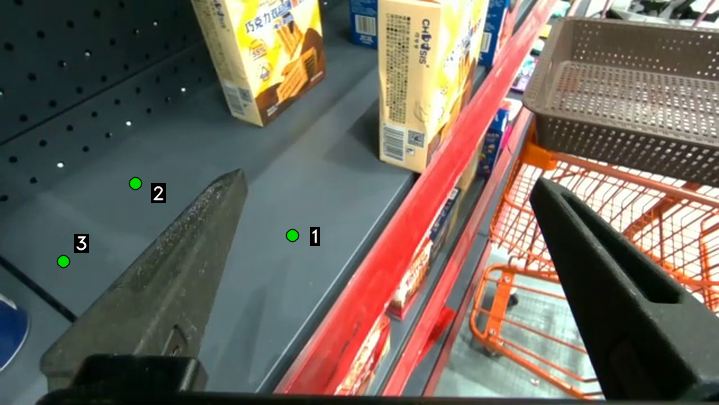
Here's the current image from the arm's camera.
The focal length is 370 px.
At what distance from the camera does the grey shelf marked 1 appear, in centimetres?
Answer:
29.1cm
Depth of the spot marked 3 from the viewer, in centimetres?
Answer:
29.6cm
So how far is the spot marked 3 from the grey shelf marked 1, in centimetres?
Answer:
18.8cm
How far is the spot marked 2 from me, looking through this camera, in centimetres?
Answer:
33.7cm
